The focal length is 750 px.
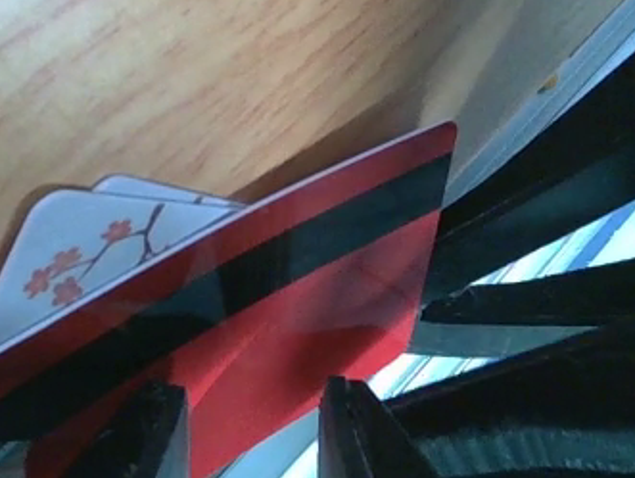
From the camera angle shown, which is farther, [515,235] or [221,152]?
[515,235]

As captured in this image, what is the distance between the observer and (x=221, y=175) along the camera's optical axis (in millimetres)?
85

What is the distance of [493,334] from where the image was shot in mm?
146

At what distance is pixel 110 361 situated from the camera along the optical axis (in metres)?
0.087

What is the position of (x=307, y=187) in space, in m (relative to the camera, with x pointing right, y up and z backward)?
(-0.001, 0.007, -0.096)

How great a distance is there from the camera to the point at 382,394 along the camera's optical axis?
0.556 ft

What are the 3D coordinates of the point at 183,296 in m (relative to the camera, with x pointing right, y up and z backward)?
(-0.016, -0.007, -0.090)

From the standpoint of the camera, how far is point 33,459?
86 mm

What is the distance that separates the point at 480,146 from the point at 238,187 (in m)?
0.063

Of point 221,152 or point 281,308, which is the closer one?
point 221,152

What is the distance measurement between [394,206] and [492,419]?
3.2cm

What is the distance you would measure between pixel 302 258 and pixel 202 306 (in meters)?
0.017

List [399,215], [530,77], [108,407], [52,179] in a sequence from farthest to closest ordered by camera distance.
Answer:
[530,77] → [399,215] → [108,407] → [52,179]

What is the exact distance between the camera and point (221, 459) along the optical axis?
122mm

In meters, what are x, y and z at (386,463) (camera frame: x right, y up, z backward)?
(0.006, -0.021, -0.074)

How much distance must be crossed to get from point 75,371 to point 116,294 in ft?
0.033

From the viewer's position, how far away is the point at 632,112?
11.6 centimetres

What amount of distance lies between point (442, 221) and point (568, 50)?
0.043 metres

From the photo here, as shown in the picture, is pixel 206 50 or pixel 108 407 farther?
pixel 108 407

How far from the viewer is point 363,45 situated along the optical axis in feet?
0.297

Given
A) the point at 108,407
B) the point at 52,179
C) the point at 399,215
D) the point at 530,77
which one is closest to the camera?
the point at 52,179

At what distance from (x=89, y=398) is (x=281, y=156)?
3.6 centimetres

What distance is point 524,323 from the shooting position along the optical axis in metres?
0.144
